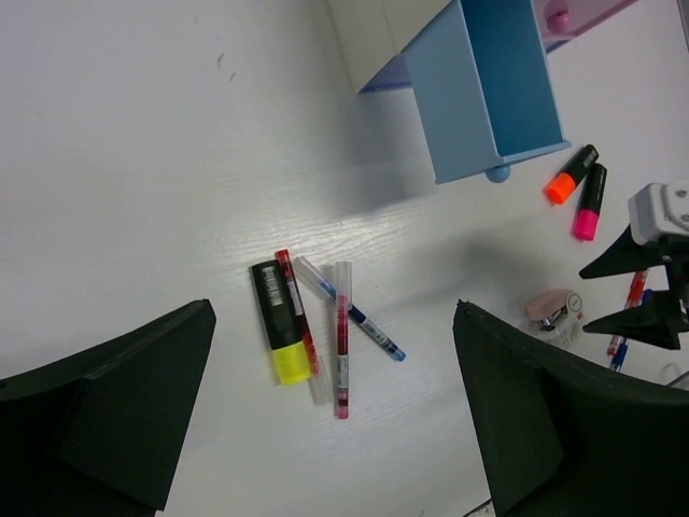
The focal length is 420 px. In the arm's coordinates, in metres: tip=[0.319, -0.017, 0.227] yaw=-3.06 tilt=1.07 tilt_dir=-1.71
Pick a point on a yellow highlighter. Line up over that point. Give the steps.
Yellow highlighter: pixel (291, 360)
Going straight down, the gripper lands at: (239, 320)
Gap right in the image ≈ 0.042 m
Gap up in the image ≈ -0.033 m
Image right, in the arm's axes = (cos(yaw), sin(yaw)) = (cos(-3.06), sin(-3.06)) = (-0.997, -0.082)
Image up, in the arm's axes = (-sin(yaw), cos(yaw)) = (0.082, -0.997)
Move = gap right × image right + gap up × image up = 0.042 × (-0.997, -0.082) + (-0.033) × (0.082, -0.997) = (-0.045, 0.029) m
New position = tip + move = (0.319, -0.017) + (-0.045, 0.029) = (0.274, 0.012) m
Distance to move = √((-0.045)² + 0.029²) = 0.054 m
Already lined up (within 0.02 m)? 0.054 ≥ 0.02, so no
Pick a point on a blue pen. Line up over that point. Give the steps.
Blue pen: pixel (309, 274)
Going straight down, the gripper lands at: (239, 320)
Gap right in the image ≈ 0.058 m
Gap up in the image ≈ 0.040 m
Image right, in the arm's axes = (cos(yaw), sin(yaw)) = (cos(-3.06), sin(-3.06)) = (-0.997, -0.082)
Image up, in the arm's axes = (-sin(yaw), cos(yaw)) = (0.082, -0.997)
Move = gap right × image right + gap up × image up = 0.058 × (-0.997, -0.082) + 0.040 × (0.082, -0.997) = (-0.055, -0.045) m
New position = tip + move = (0.319, -0.017) + (-0.055, -0.045) = (0.264, -0.062) m
Distance to move = √((-0.055)² + (-0.045)²) = 0.071 m
Already lined up (within 0.02 m)? 0.071 ≥ 0.02, so no
